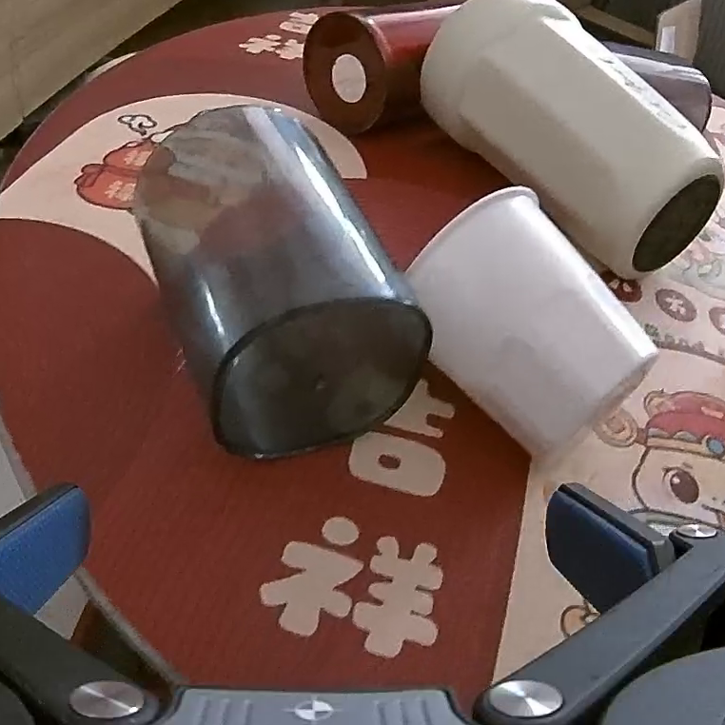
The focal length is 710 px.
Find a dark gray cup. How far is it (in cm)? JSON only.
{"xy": [280, 296], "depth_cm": 16.7}
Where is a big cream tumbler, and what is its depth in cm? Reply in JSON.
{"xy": [573, 144], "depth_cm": 26.9}
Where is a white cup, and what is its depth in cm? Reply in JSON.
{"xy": [527, 324], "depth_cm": 19.0}
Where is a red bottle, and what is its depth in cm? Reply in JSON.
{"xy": [364, 67], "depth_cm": 32.6}
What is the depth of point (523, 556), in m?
0.189
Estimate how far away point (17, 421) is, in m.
0.201
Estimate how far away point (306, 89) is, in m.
0.364
